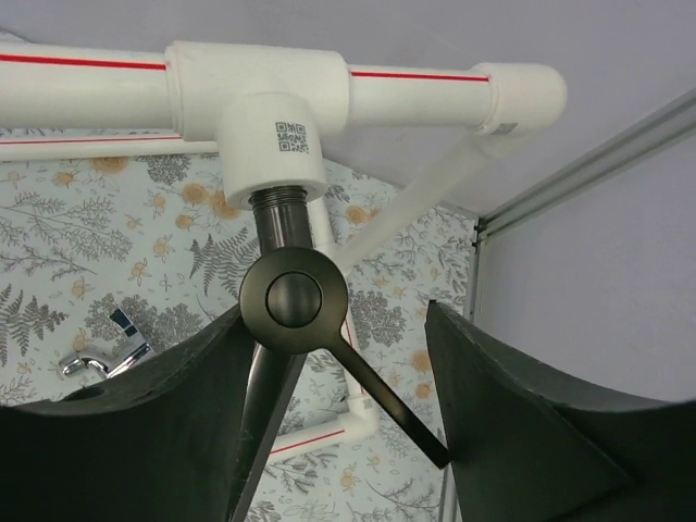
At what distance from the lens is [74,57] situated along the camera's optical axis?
0.127m

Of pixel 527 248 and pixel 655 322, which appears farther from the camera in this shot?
pixel 527 248

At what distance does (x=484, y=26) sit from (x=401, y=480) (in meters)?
0.506

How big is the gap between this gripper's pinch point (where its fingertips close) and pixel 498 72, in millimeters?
131

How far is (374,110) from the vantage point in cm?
16.6

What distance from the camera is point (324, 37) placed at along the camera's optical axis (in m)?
0.442

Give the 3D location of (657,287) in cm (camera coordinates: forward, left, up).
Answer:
(41.6, -30.7, -2.5)

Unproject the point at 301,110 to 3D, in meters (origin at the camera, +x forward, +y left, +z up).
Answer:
(0.148, 0.015, 0.053)

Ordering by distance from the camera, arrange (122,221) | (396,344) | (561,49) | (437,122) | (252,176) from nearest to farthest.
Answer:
(252,176) → (437,122) → (561,49) → (122,221) → (396,344)

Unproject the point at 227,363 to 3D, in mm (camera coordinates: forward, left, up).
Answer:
(113, 31, -27)

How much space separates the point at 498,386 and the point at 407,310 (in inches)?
20.02

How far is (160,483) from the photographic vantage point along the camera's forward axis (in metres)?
0.073

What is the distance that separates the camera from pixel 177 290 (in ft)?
1.617

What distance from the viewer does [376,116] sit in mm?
169

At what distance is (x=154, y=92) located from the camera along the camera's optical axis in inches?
5.25

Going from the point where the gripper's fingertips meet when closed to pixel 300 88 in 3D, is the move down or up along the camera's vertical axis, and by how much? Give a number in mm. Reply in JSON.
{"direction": "up", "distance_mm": 79}

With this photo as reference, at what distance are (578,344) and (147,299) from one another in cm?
49.3

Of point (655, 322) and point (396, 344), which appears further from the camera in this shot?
point (396, 344)

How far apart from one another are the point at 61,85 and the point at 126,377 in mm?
94

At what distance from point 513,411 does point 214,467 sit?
0.232 feet

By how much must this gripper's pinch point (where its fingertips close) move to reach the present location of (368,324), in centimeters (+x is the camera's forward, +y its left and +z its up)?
(41.1, -3.1, -6.4)

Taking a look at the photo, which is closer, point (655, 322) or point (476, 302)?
point (655, 322)

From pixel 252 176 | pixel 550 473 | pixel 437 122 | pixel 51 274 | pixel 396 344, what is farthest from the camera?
pixel 396 344

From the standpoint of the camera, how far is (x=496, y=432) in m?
0.084

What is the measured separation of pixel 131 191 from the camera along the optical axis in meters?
0.506

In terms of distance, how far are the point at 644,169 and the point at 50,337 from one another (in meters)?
0.662

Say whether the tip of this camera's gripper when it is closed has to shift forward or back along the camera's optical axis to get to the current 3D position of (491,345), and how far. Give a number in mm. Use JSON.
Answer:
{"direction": "back", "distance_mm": 47}
